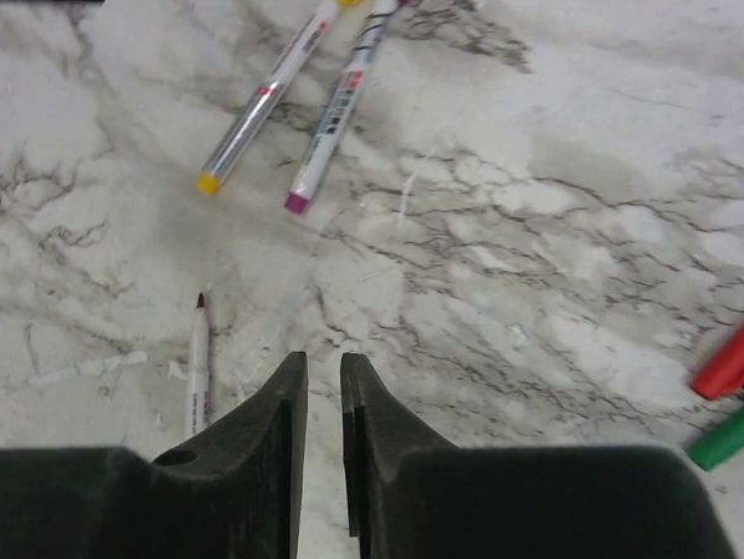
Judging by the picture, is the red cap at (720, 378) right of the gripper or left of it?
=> Right.
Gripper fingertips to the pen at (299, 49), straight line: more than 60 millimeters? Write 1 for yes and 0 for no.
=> 1
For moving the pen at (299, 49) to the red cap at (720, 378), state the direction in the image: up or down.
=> Down.
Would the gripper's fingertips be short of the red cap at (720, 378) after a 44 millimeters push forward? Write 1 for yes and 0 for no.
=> 0
